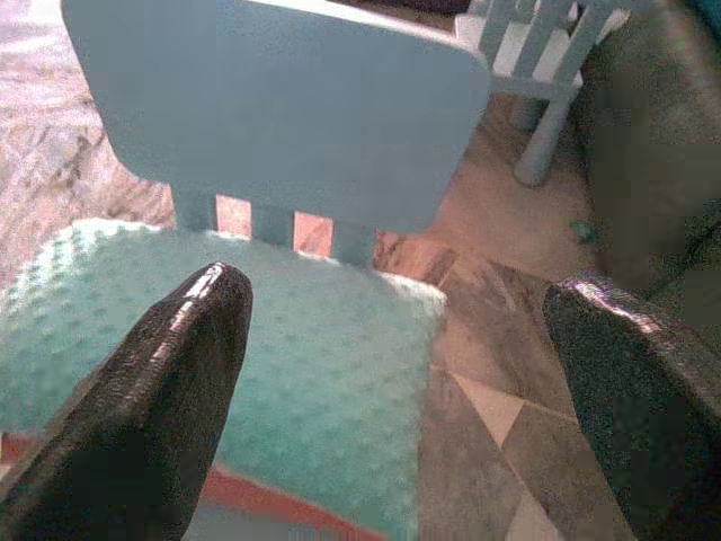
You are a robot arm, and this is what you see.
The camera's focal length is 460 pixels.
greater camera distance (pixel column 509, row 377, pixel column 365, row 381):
pixel column 509, row 377
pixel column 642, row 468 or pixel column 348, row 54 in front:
pixel column 642, row 468
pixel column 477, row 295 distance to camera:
101.3 cm
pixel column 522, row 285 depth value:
104.0 cm
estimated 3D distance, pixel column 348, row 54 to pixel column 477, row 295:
73.4 cm
